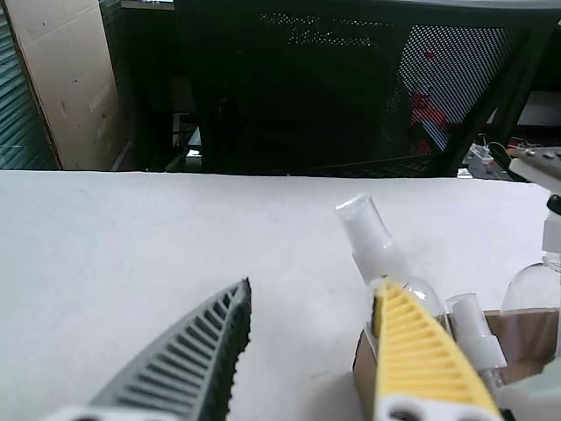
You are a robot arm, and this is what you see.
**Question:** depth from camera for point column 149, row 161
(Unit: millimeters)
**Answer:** The camera is 1666 millimeters from point column 149, row 161.

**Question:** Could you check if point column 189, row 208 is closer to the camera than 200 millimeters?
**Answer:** no

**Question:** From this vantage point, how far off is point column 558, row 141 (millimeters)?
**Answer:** Approximately 2261 millimeters.

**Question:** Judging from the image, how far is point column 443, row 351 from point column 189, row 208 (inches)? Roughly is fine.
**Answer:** Approximately 13 inches.

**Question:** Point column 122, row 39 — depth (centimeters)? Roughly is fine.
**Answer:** Approximately 137 centimeters.

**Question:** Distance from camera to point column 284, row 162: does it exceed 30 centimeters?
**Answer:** yes

